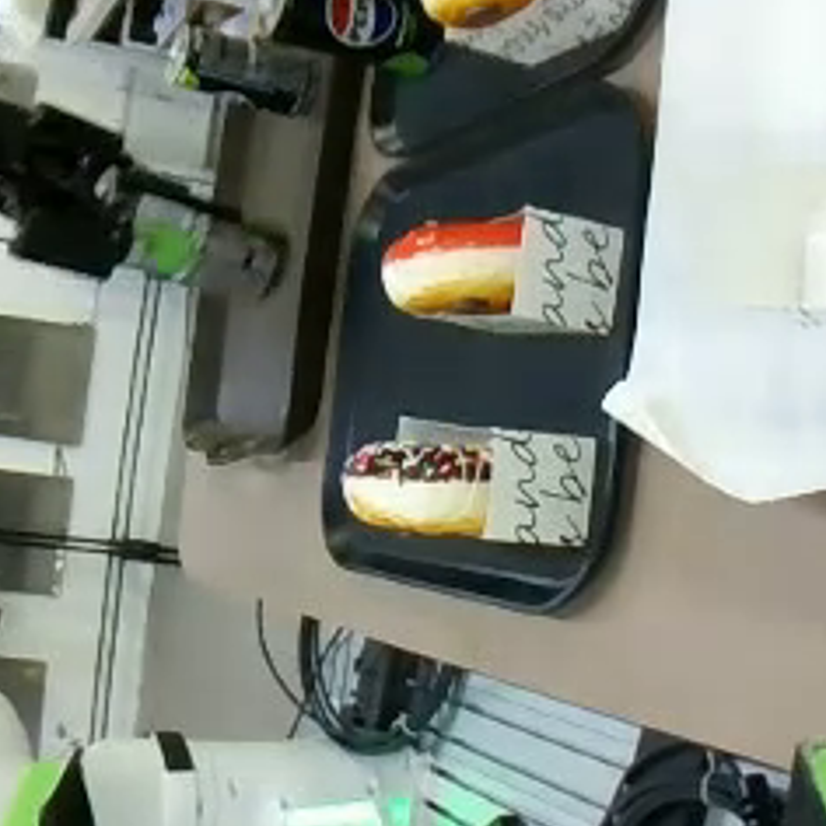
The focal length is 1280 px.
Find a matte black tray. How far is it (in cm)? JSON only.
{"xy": [568, 152], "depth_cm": 62.6}
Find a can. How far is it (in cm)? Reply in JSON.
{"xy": [211, 64], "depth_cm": 99.4}
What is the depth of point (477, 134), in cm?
72.0
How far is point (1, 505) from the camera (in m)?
4.20
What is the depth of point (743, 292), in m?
0.46
